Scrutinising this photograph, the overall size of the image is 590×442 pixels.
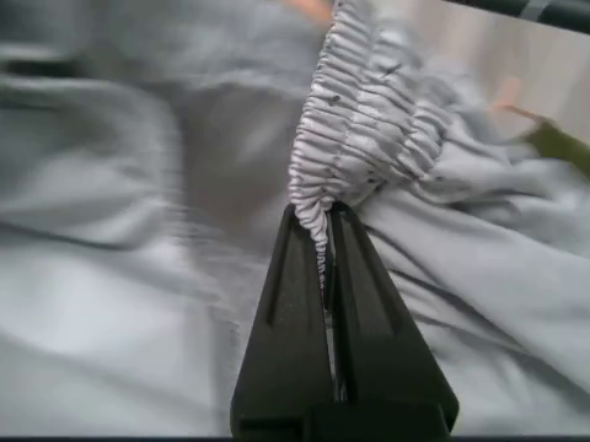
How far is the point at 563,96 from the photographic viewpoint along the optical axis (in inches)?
34.36

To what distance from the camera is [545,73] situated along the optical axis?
87.2cm

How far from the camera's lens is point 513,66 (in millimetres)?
900

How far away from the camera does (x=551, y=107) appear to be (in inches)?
35.19

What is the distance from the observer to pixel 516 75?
90.3 cm

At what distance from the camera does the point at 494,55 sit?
911mm

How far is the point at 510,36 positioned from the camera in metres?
0.88
